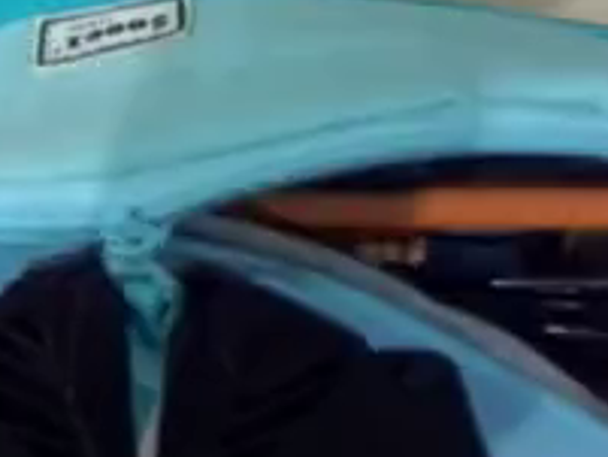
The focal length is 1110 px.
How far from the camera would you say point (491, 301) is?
0.256 metres

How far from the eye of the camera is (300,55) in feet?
0.712

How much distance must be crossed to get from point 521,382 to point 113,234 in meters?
0.080

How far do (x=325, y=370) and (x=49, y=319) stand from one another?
0.040m

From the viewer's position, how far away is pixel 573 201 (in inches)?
9.88

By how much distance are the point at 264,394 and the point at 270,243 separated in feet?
0.223

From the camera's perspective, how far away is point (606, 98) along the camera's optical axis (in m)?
0.211

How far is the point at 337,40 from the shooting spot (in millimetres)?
219

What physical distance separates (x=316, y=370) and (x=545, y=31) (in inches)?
4.15

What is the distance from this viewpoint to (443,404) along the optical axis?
0.139 m

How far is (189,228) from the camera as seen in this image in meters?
0.200

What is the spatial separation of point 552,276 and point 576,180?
2.2cm

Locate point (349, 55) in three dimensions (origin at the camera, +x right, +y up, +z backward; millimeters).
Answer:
(8, 33, -215)

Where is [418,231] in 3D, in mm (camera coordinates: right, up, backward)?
(25, -1, -253)

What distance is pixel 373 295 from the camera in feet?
0.680

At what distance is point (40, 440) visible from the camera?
0.130m

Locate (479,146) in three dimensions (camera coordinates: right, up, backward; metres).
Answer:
(0.031, 0.015, -0.206)

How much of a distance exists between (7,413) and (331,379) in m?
0.041
